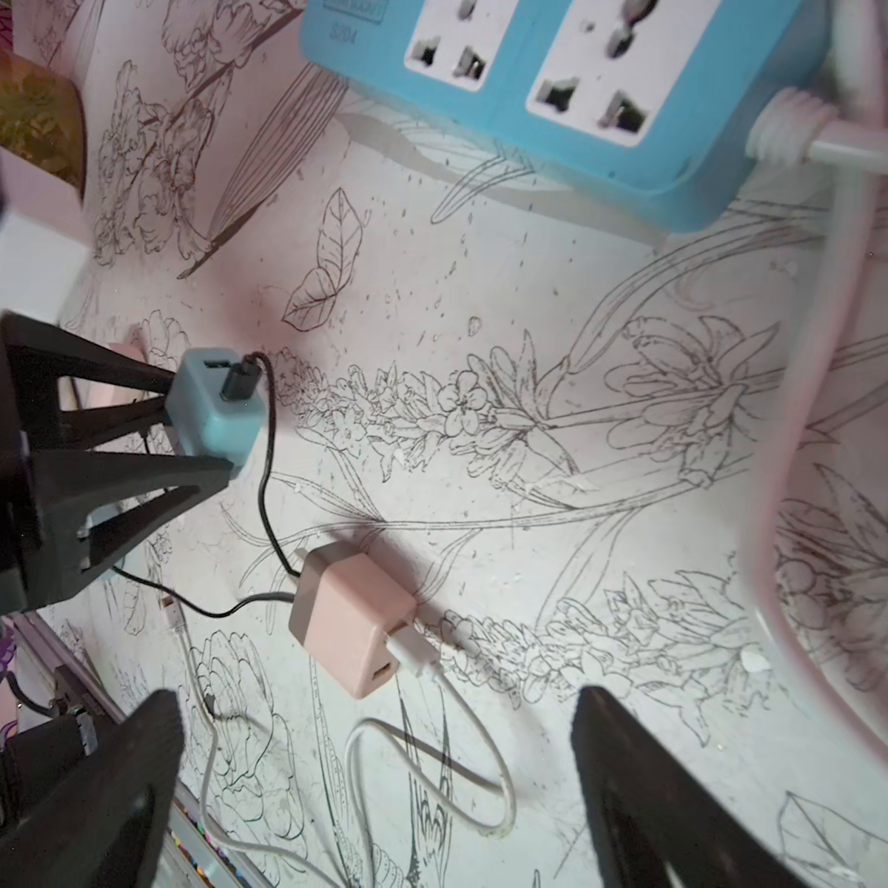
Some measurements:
1. Which of the two gets the smaller horizontal pixel coordinate, the teal charger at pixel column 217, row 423 or the blue power strip?
The teal charger.
2. Going by the picture, should the teal charger be shifted left or right to make it more off-centre?
Left.
3. If the gripper swept sideways toward the blue power strip, which of its sides, right or left, would the gripper reach last, as seen from the camera?
Right.
4. A gripper starting at the camera moves straight at a fixed speed. Which of the teal charger or the blue power strip takes less time to reach?
The blue power strip.
